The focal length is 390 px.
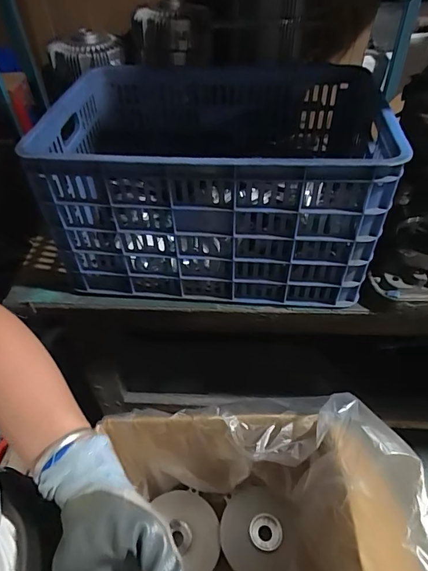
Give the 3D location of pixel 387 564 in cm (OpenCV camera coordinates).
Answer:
(13.5, 21.7, 30.4)

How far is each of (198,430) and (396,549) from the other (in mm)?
205

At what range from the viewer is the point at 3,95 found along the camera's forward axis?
1.375 metres

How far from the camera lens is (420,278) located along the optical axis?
722mm

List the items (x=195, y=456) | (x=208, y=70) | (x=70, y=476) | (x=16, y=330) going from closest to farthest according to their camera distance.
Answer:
(x=70, y=476) < (x=16, y=330) < (x=195, y=456) < (x=208, y=70)

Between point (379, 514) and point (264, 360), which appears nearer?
point (379, 514)

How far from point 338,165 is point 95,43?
0.767 m

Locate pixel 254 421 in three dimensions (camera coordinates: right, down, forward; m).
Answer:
(0.043, 0.145, 0.419)

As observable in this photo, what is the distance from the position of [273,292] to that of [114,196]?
34.2 centimetres

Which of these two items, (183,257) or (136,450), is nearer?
(136,450)

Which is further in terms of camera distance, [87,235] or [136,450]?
[87,235]

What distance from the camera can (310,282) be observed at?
2.373ft

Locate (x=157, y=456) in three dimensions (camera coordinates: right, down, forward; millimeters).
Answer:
(-65, 198, 450)

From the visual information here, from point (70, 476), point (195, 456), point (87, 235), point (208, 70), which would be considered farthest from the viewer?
point (208, 70)

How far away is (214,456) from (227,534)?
14.0cm

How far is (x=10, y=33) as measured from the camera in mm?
1328

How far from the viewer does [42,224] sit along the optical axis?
1.592 meters

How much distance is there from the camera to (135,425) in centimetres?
42.5

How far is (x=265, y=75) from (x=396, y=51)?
1.666 feet

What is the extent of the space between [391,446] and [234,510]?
0.263m

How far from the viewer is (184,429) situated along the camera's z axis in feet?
1.398

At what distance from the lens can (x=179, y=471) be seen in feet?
1.511

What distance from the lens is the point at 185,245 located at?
775 millimetres
